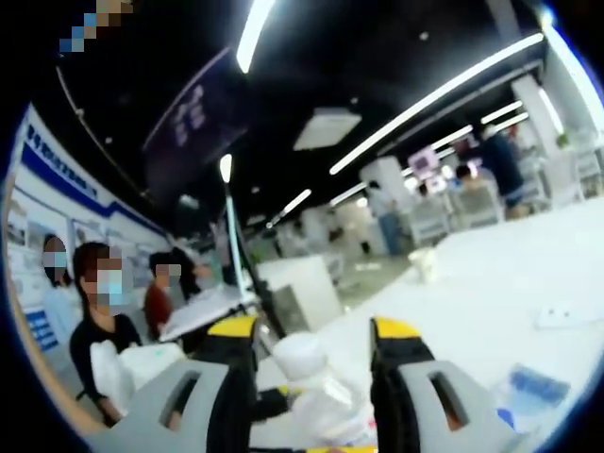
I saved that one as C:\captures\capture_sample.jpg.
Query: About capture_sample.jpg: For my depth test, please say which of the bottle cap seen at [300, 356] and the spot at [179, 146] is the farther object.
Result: The spot at [179, 146]
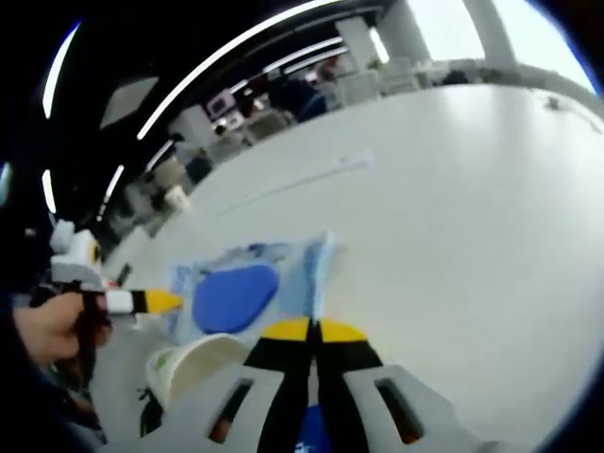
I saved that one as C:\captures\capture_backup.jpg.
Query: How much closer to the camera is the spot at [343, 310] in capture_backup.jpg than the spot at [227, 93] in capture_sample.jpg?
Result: 0.28 meters
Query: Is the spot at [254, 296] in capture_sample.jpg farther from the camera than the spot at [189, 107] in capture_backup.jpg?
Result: No
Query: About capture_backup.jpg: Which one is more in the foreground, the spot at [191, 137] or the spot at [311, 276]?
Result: The spot at [311, 276]
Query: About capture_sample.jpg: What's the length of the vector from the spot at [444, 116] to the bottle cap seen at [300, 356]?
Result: 5.67 meters
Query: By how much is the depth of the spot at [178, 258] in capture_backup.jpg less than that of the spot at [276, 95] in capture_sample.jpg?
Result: 1.84 meters
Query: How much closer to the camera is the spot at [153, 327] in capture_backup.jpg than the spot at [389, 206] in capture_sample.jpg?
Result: 3.04 meters
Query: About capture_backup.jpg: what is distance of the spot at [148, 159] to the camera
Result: 3.68 meters
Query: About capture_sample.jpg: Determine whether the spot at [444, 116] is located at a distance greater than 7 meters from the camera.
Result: No
